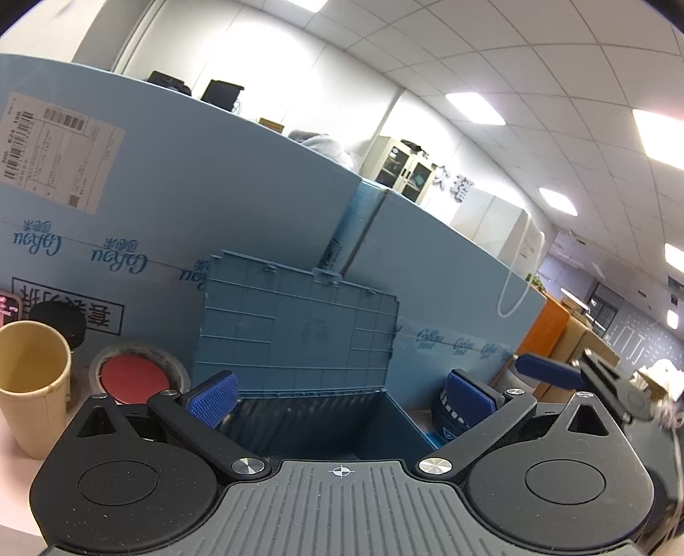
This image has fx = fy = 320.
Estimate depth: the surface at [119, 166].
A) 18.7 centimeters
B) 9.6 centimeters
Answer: A
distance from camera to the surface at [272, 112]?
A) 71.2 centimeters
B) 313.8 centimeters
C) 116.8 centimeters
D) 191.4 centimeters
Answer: B
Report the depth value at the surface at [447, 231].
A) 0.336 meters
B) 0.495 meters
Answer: A
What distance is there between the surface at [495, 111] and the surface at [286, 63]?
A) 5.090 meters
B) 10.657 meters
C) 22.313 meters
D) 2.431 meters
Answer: D
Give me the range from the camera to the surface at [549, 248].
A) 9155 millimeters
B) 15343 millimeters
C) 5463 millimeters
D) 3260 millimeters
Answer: C
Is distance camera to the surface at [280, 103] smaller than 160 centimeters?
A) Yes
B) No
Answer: B
